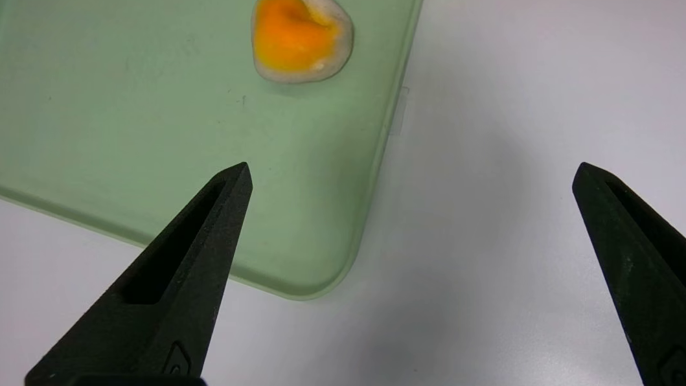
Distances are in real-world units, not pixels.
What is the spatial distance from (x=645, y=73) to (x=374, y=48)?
6.03 inches

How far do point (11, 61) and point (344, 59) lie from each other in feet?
1.024

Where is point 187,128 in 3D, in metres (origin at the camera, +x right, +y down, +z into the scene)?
(-0.109, -0.046, 0.306)

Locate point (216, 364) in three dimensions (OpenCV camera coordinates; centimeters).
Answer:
(-8.0, 11.0, 27.3)

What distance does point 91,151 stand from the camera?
0.335 m

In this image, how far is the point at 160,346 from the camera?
7.1 cm

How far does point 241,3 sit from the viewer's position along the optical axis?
306 mm

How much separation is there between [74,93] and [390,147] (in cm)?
26.6

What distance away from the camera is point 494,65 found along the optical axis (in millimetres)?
238

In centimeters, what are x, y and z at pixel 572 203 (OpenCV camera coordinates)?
(12.2, 0.5, 21.3)

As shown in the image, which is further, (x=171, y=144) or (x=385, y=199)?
(x=171, y=144)

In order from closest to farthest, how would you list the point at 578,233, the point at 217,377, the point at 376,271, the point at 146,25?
the point at 578,233
the point at 376,271
the point at 217,377
the point at 146,25

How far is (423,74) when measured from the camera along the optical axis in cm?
25.3

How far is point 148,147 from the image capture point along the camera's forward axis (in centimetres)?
31.6

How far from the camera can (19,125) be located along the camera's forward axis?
1.203 ft

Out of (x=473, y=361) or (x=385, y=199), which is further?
(x=385, y=199)

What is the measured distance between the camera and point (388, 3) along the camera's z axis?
0.265m

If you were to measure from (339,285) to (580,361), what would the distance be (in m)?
0.134

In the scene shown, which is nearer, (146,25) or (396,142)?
(396,142)

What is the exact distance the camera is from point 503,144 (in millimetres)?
230

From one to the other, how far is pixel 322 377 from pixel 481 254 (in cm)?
11.7

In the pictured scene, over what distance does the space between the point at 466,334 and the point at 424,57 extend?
0.536 feet

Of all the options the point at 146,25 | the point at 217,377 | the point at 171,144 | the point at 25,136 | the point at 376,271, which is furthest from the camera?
the point at 25,136
